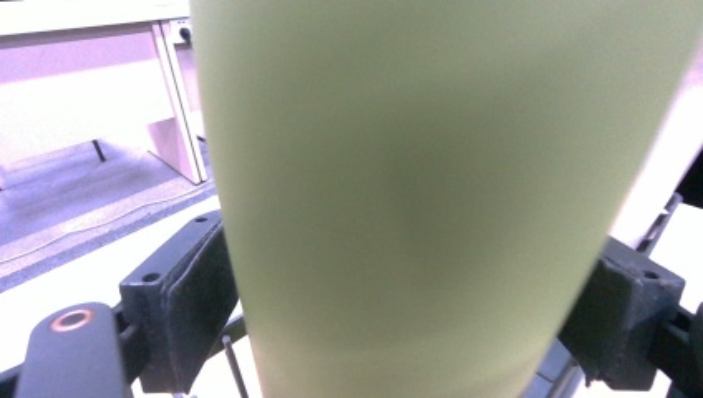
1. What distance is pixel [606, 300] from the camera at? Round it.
7 centimeters
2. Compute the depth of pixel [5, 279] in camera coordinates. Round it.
119 centimeters
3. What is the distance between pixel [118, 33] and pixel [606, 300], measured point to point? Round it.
155 centimeters
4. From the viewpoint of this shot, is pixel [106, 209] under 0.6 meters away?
no
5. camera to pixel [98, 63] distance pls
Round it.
122 centimeters
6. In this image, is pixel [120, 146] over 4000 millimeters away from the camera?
no
